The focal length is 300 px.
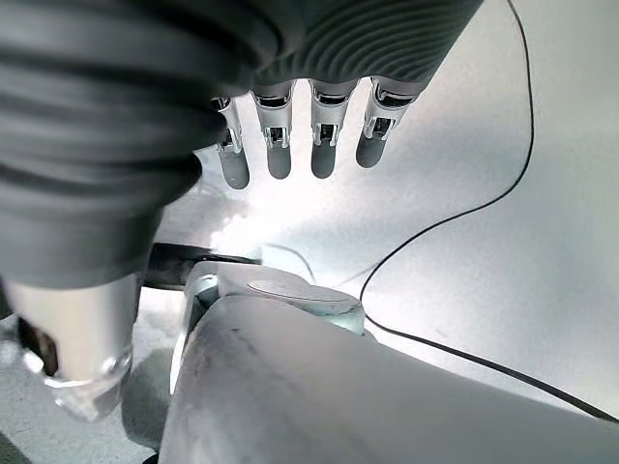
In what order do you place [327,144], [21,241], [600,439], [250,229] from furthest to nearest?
[250,229]
[327,144]
[600,439]
[21,241]

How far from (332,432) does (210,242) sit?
574 millimetres

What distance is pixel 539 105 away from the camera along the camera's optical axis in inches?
29.75

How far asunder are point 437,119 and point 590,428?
0.781m

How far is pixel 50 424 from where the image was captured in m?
0.544

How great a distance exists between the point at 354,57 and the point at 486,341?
831mm

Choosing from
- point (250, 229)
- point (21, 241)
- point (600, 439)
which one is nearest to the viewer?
point (21, 241)

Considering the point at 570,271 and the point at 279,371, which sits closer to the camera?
the point at 279,371

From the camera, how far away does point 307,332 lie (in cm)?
10.9

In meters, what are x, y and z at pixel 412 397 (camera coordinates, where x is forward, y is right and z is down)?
(0.078, 0.030, 0.038)

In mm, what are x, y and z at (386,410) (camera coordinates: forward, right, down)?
(70, 21, 37)

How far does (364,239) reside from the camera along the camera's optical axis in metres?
0.671

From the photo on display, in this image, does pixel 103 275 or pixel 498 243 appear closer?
pixel 103 275

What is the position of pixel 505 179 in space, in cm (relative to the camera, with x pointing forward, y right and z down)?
(75.0, 51.5, -16.4)

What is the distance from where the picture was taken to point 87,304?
66 mm

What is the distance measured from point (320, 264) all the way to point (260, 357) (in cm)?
56.5

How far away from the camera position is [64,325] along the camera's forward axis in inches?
2.56

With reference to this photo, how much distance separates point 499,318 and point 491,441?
80.4 cm

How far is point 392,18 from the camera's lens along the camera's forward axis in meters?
0.066

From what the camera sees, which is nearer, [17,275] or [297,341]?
[17,275]

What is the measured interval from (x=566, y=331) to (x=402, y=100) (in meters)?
0.937

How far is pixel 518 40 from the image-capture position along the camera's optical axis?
755 mm

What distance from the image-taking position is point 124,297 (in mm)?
73
